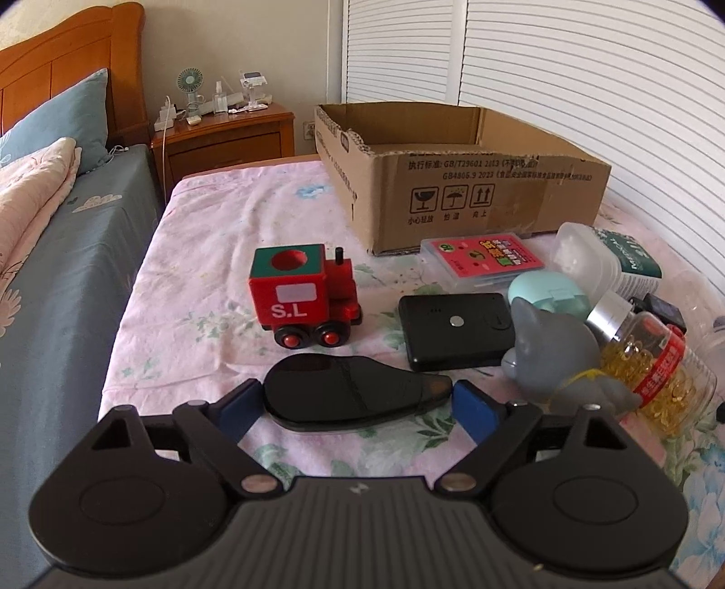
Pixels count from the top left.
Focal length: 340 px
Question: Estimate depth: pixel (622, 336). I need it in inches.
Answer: 5.4in

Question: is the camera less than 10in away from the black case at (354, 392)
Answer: Yes

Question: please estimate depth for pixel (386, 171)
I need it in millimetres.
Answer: 193mm

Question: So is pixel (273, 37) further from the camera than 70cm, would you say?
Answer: Yes

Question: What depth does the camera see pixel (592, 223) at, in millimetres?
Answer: 282mm

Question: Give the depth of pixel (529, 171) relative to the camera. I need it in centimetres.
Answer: 22.0cm

